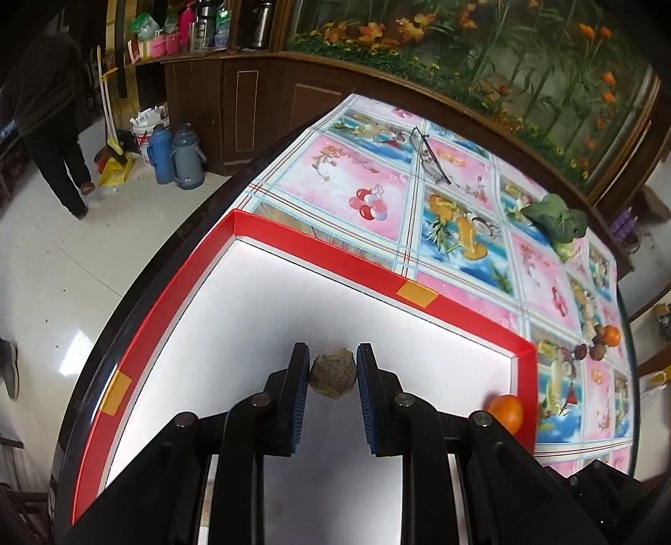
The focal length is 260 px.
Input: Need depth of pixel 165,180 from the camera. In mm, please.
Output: About 1127 millimetres from the camera.
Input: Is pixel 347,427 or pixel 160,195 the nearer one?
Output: Pixel 347,427 is in front.
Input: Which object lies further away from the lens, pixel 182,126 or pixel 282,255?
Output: That would be pixel 182,126.
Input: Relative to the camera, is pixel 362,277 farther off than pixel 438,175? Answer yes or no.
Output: no
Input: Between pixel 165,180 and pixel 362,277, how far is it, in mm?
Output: Straight line: 1466 millimetres.
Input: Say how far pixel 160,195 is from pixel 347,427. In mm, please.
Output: It's about 1474 millimetres.
